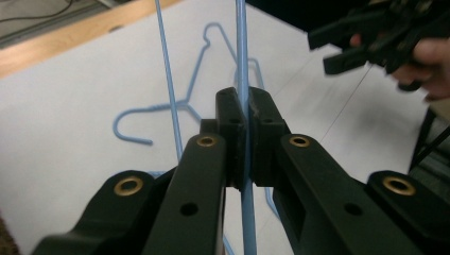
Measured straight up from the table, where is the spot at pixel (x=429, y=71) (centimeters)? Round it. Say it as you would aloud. Ten centimetres
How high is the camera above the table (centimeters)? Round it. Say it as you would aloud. Twenty-five centimetres
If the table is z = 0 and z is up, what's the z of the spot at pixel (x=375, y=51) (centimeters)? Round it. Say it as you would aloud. Twelve centimetres
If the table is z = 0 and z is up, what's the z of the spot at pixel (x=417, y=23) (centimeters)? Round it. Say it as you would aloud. Fourteen centimetres
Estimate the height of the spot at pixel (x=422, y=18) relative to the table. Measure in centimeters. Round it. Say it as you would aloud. Fifteen centimetres
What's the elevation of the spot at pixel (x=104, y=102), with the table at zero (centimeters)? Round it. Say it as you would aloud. Zero centimetres
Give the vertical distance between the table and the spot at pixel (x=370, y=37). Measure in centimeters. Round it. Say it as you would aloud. Ten centimetres
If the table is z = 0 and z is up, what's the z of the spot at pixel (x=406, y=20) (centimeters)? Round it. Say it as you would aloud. Fourteen centimetres
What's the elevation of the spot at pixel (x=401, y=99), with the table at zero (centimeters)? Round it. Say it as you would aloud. Zero centimetres
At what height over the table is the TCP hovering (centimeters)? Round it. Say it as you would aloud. Sixteen centimetres
